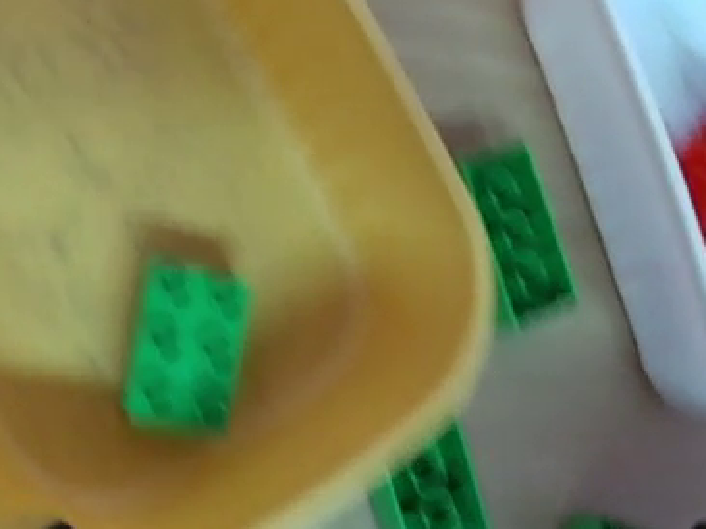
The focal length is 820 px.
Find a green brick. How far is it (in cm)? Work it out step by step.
Location: (533, 278)
Endpoints: (500, 150), (538, 317)
Span in the image = √((538 - 500)² + (317 - 150)²) = 171 px
Actual span ≈ 6.3 cm
Distance from the camera = focal length · actual span / span in the image = 820 · 6.3 / 171 = 30.2 cm
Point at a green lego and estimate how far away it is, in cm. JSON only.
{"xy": [427, 506], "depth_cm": 25.7}
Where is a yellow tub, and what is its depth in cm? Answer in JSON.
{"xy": [68, 41], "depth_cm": 25.5}
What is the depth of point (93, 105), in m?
0.255
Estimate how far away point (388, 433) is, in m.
0.211
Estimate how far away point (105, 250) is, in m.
0.246
